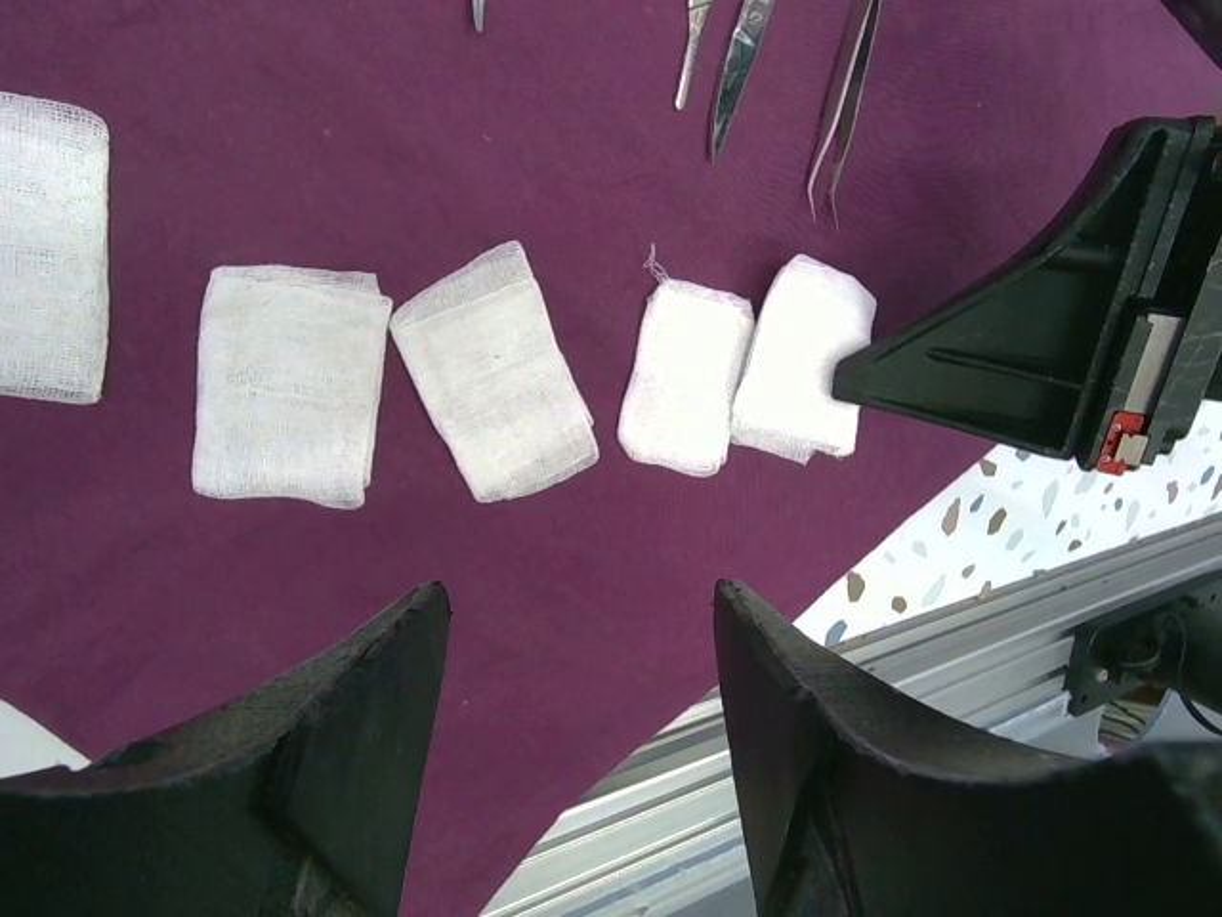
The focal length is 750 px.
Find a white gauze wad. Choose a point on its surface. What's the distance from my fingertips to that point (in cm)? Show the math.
Where the fingertips would meet: pixel (582, 587), depth ≈ 14.8 cm
White gauze wad: pixel (52, 144), depth ≈ 17.1 cm
Ahead = object depth - fingertip depth = 17.1 - 14.8 = 2.3 cm
Right of the fingertips ≈ -12.4 cm
Down from the fingertips ≈ -9.9 cm
Distance = √(ahead² + right² + down²) = √(2.3² + (-12.4)² + (-9.9)²) = 16.0 cm
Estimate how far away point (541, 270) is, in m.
0.24
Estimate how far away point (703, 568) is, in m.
0.31
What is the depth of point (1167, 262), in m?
0.22
